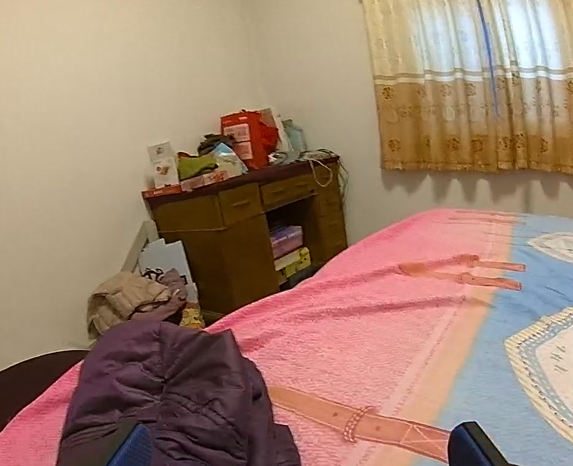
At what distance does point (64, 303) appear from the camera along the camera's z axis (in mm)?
1316

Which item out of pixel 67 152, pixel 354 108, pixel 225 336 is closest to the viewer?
pixel 225 336

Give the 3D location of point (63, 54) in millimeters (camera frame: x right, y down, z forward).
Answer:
(-948, -834, 1286)

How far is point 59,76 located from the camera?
4.214 feet

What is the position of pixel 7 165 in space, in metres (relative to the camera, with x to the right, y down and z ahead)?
(-1.065, -0.326, 1.136)

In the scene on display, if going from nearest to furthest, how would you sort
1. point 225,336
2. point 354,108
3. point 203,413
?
point 203,413
point 225,336
point 354,108

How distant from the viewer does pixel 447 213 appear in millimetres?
1082

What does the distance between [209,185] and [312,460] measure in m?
1.213

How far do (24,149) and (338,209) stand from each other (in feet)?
5.251

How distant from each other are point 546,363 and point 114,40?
191.8 centimetres

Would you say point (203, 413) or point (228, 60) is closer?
point (203, 413)

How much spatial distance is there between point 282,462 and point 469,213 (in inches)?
40.07

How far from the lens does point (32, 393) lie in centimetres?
41.3

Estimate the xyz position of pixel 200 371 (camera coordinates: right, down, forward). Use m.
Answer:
(-0.058, 0.090, 0.230)

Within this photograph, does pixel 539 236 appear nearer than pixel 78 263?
Yes

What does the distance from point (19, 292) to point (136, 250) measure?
0.563 metres

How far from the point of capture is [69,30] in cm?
129.5

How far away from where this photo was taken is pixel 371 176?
2.021 m

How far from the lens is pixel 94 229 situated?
143.1 centimetres

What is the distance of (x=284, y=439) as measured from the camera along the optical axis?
0.904 ft

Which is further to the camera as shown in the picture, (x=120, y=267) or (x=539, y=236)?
(x=120, y=267)

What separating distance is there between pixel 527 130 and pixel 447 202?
581 mm

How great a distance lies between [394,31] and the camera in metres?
1.692
